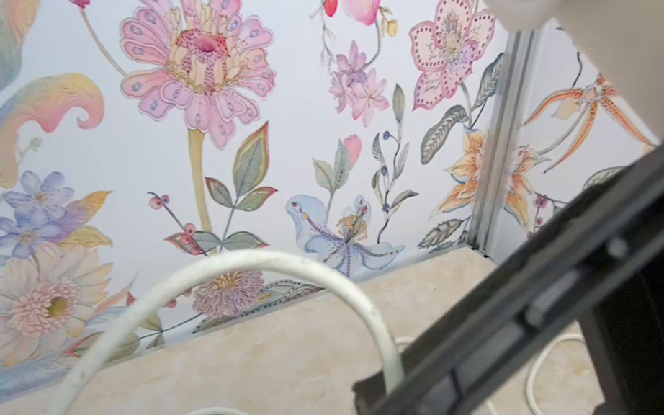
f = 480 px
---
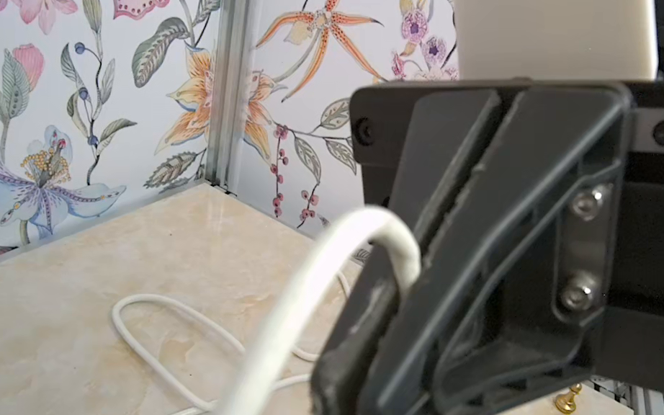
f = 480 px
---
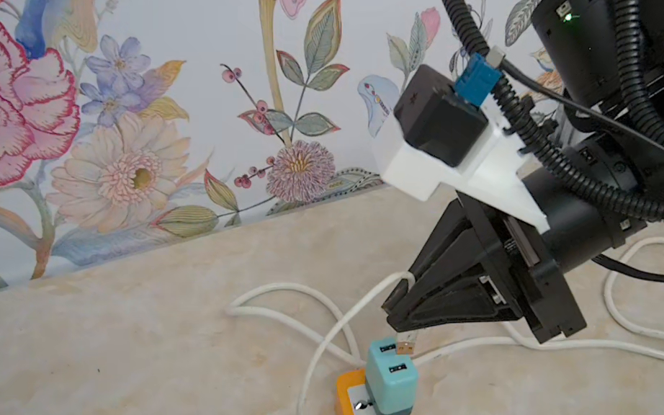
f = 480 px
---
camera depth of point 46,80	0.472 m.
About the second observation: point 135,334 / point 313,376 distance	0.499 m.
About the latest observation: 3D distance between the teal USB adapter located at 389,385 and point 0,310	0.377 m.
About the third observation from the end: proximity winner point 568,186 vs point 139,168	Point 139,168.
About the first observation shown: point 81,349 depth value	0.552 m.
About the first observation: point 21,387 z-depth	0.530 m.
